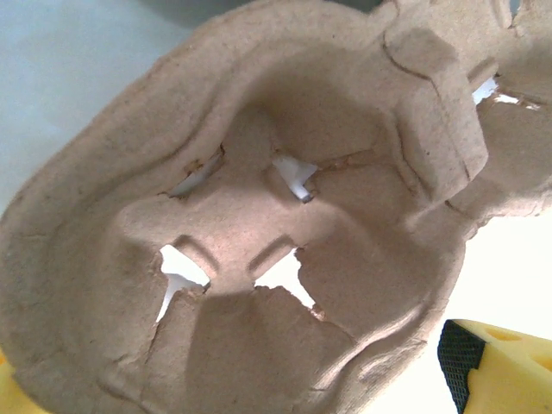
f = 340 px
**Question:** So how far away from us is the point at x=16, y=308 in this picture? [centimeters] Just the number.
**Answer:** 6

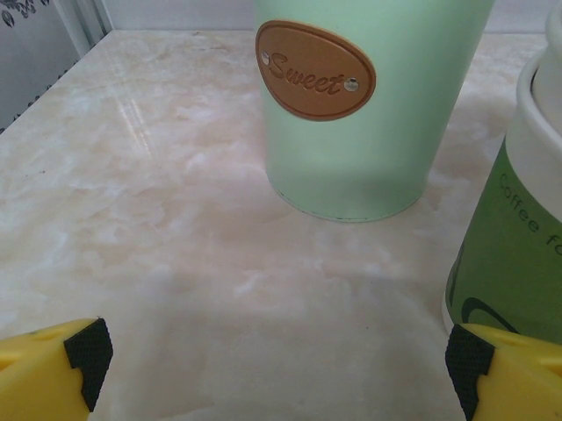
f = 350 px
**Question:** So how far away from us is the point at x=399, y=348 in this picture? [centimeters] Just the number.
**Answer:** 15

